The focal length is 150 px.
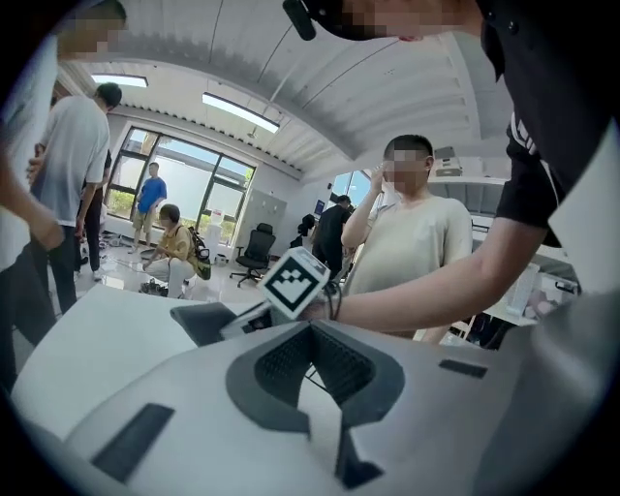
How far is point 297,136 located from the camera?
2329mm

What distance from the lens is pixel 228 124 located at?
2188mm

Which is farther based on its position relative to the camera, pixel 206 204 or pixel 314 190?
pixel 314 190

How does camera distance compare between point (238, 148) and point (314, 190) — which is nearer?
point (238, 148)

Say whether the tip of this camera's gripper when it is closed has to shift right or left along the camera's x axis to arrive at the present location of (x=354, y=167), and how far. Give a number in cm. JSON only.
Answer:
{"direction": "right", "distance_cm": 81.2}

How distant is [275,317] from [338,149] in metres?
2.642

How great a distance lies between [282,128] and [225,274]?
114.78 inches

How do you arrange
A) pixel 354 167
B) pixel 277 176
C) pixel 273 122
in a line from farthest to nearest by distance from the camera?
pixel 277 176 → pixel 354 167 → pixel 273 122

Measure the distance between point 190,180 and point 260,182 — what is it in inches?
66.41

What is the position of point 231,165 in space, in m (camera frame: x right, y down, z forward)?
(-1.935, -2.099, 3.088)

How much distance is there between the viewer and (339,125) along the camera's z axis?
1.814 m

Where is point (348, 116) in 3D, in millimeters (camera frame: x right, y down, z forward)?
(546, -1862, 1595)

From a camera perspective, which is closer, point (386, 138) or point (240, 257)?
point (386, 138)

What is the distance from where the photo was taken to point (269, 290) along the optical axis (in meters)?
0.176

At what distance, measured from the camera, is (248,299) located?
2.006 m

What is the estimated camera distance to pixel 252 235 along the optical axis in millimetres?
2752

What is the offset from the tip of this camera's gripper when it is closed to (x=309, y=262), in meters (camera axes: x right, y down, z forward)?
(-0.008, -0.037, 0.077)

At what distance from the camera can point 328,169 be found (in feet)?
9.513

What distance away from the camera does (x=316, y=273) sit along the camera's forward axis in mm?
176

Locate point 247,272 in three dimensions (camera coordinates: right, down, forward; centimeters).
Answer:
(-111.5, 41.9, 251.9)

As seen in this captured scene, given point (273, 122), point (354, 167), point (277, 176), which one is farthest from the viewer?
point (277, 176)

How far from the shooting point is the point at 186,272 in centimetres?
134.0

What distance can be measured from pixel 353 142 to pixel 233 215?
308.3cm

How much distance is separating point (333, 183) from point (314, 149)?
6.364 ft

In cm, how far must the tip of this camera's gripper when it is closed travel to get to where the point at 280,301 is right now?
7.7

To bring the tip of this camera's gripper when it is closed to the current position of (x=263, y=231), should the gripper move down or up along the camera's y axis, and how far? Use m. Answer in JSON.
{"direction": "up", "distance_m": 0.425}

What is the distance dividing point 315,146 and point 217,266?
3.168 m
